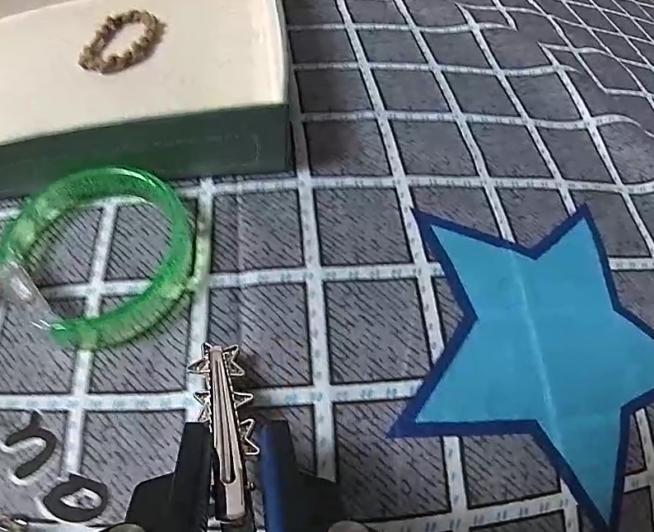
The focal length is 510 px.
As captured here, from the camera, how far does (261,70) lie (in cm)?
24.2

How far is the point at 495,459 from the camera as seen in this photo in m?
0.143

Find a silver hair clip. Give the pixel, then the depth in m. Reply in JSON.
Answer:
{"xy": [222, 409], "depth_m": 0.131}

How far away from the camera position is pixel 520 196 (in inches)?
8.09

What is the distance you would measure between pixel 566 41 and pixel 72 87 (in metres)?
0.310

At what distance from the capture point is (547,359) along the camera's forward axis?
0.164 metres

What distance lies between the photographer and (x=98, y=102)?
0.223 metres

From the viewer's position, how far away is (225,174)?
19.7cm

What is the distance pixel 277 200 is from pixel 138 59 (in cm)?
12.8

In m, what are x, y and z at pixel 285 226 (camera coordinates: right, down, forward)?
(-0.015, -0.015, 0.187)

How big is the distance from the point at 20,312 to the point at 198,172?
0.087 meters

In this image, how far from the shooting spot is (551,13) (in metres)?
0.321

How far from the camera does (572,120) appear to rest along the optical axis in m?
0.241

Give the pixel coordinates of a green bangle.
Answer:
[105, 261]

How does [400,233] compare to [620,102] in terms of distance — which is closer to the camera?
[400,233]

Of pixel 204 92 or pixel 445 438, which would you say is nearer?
pixel 445 438

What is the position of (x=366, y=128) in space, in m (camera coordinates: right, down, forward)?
(0.019, -0.061, 0.222)

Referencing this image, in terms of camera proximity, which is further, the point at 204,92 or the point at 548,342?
the point at 204,92

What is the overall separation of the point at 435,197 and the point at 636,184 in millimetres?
116
